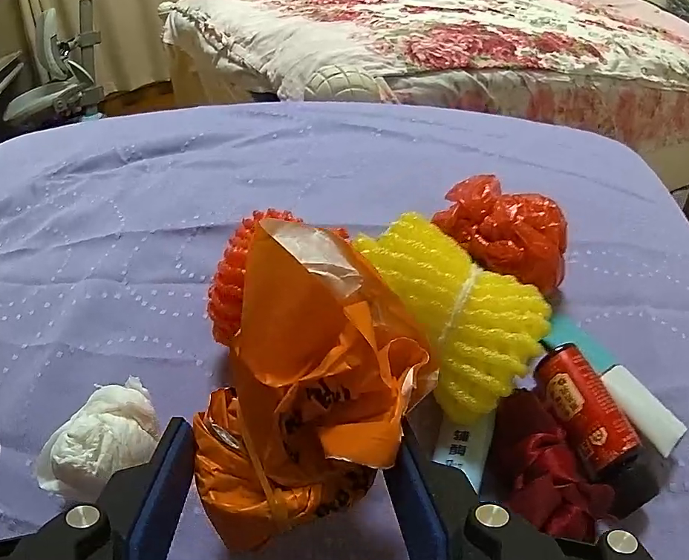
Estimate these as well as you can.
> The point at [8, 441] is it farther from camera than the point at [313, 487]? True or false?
True
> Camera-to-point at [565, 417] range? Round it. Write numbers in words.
Fifteen centimetres
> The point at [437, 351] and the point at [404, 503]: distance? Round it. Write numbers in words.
Six centimetres
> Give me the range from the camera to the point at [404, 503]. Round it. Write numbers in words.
Nine centimetres
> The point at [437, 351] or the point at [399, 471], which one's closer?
The point at [399, 471]
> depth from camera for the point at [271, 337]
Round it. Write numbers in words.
Eleven centimetres
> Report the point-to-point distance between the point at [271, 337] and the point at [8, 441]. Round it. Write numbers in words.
Fifteen centimetres
